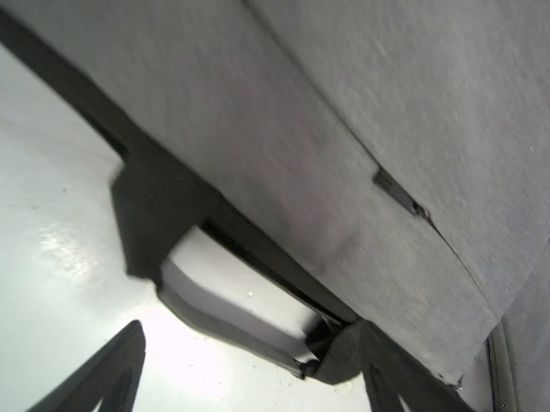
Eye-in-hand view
**What's the length of the vector from the surface at (115,341) to the surface at (7,394)?**
9.2 cm.

**What's the length of the vector from the surface at (460,117) to the surface at (471,107)?**
1.0 cm.

**What's the length of the vector from the surface at (245,280) to the surface at (432,255)?**
12.7 cm.

**Tell me which of the surface at (432,255) and the surface at (7,394) sits nearer to the lens.**
The surface at (7,394).

